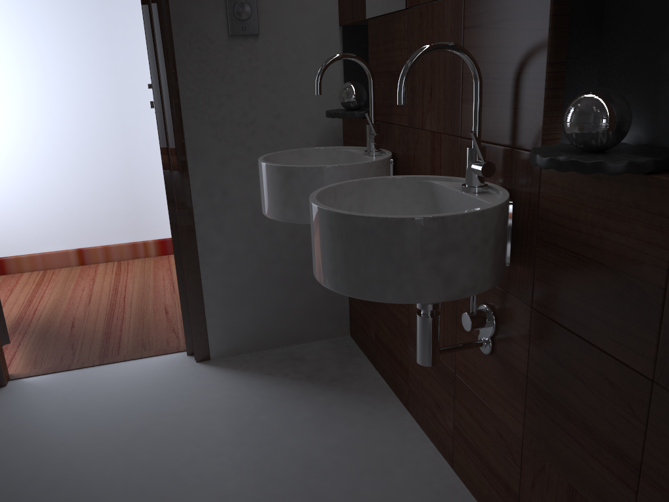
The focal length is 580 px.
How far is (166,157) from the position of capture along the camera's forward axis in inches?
86.0

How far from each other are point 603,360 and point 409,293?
0.35 metres

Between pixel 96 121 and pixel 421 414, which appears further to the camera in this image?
pixel 96 121

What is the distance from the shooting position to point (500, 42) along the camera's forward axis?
1.19m

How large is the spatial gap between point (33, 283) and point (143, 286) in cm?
69

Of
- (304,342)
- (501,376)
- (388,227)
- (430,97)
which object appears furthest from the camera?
(304,342)

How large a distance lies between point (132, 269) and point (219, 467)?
207cm

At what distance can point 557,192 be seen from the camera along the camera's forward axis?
1.07 meters

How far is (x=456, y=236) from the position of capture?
41.3 inches

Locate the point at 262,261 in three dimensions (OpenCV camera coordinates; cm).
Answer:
(-29, 4, 233)

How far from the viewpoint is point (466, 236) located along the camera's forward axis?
41.5 inches

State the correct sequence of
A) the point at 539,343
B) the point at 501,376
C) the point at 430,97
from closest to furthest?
the point at 539,343 < the point at 501,376 < the point at 430,97

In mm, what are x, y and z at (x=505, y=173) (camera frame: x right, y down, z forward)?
(362, -164, 1229)

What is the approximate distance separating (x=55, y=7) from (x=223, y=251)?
79.2 inches

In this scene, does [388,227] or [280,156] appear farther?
[280,156]

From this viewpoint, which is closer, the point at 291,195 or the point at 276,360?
the point at 291,195

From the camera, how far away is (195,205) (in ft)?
7.19

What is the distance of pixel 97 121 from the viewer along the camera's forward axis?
3459mm

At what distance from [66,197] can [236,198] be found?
1805 mm

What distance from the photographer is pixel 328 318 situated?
8.17ft

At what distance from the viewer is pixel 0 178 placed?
3394 mm

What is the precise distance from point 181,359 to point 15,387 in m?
0.62

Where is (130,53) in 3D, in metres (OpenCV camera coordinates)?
(-1.20, -1.16, 3.41)
